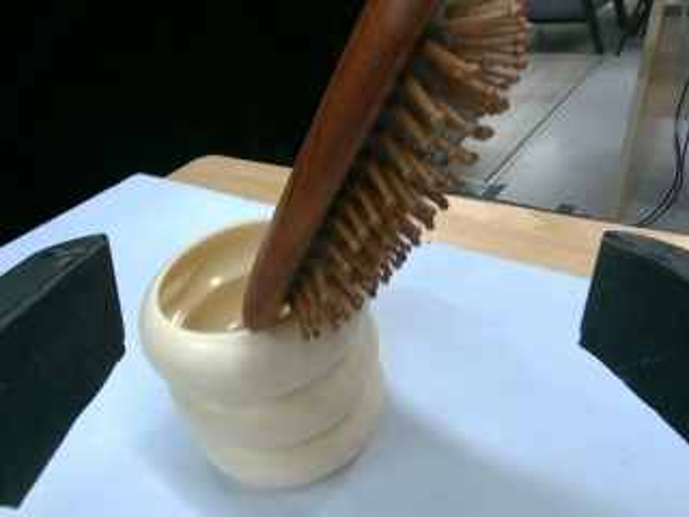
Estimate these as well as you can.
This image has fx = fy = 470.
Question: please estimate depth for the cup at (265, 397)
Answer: 18.2 cm

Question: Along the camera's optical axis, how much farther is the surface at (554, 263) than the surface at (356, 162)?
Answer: 21.8 cm

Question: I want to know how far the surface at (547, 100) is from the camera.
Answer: 236.8 cm

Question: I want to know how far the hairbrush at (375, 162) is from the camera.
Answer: 11.8 cm

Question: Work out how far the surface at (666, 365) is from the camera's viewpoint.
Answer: 7.9 cm

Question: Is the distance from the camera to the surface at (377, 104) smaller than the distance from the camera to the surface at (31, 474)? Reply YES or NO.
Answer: NO

